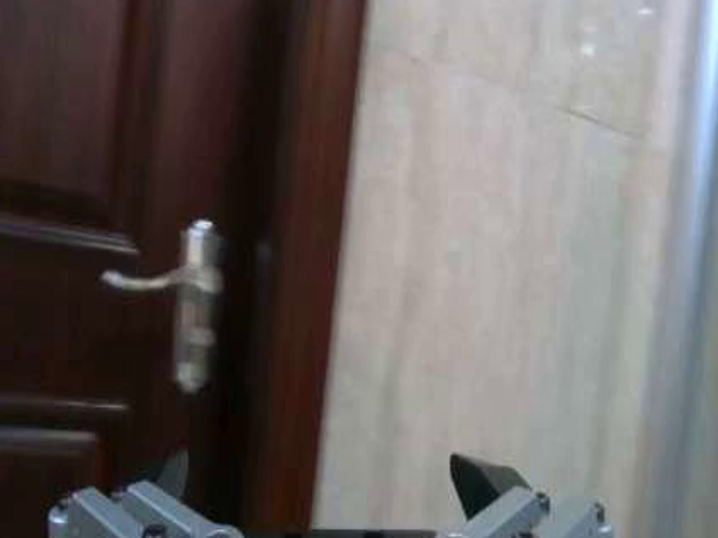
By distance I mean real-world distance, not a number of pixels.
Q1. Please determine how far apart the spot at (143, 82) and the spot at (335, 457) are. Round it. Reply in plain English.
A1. The distance separating the spot at (143, 82) and the spot at (335, 457) is roughly 15 inches.

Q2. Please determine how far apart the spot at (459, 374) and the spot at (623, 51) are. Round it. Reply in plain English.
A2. The distance separating the spot at (459, 374) and the spot at (623, 51) is roughly 15 inches.

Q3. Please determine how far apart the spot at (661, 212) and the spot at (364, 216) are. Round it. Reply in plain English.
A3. The distance separating the spot at (661, 212) and the spot at (364, 216) is roughly 18 inches.

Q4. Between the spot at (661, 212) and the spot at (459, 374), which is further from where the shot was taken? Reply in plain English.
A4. Checking the spot at (459, 374) against the spot at (661, 212), the farther from the camera turns out to be the spot at (661, 212).

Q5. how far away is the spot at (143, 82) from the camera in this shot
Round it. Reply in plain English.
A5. The spot at (143, 82) sits 23 inches from the camera.

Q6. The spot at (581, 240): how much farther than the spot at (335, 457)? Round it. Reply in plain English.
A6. With the spot at (335, 457) set to zero depth, the spot at (581, 240) sits at 6 inches.

